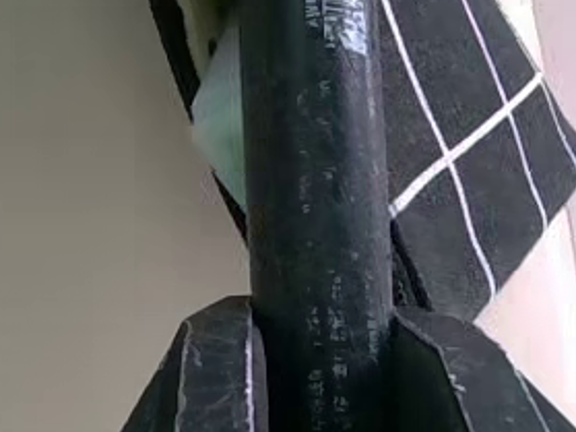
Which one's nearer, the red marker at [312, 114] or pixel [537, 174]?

The red marker at [312, 114]

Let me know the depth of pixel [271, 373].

86 mm

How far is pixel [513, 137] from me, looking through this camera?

171 mm

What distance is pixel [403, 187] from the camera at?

132 mm

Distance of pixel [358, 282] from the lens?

89 mm

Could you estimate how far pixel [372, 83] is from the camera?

102 mm

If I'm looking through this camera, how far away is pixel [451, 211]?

142 mm

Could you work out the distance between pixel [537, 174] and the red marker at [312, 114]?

99 mm

